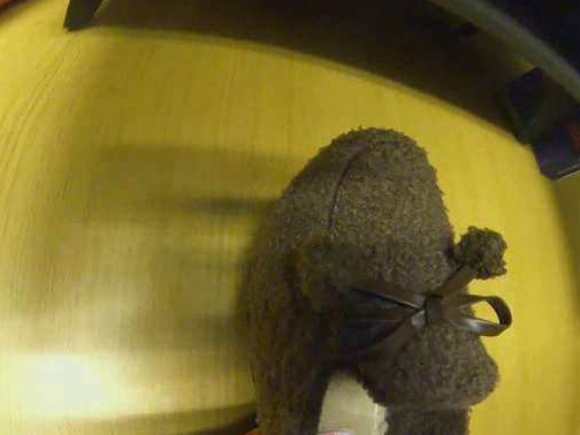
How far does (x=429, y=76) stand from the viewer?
343 millimetres

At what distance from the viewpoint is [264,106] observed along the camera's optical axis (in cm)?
22.6

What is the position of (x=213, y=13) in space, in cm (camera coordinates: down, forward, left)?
(-19.3, 25.2, 5.9)

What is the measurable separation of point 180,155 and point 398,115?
7.21 inches

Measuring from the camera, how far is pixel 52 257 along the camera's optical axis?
5.56 inches

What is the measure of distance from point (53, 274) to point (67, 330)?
1.16 inches

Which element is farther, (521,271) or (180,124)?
(521,271)

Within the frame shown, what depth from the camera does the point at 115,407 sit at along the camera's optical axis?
0.12 meters

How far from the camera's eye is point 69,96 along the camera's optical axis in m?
0.18

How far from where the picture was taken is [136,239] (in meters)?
0.16

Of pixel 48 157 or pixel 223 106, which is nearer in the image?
pixel 48 157

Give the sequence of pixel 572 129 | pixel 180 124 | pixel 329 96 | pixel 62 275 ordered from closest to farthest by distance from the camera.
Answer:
1. pixel 62 275
2. pixel 180 124
3. pixel 329 96
4. pixel 572 129

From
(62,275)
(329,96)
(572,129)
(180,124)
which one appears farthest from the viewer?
(572,129)

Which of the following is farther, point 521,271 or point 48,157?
point 521,271

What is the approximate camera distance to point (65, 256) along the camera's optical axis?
0.14m

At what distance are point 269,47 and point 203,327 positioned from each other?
0.755 feet

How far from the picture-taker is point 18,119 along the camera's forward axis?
158mm

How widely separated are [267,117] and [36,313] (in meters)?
0.18

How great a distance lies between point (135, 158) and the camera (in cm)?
17.7

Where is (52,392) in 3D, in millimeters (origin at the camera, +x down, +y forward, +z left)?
(79, 116, 104)

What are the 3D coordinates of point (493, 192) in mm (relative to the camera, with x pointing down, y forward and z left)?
(-34, 303, -185)

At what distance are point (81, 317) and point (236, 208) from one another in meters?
0.10
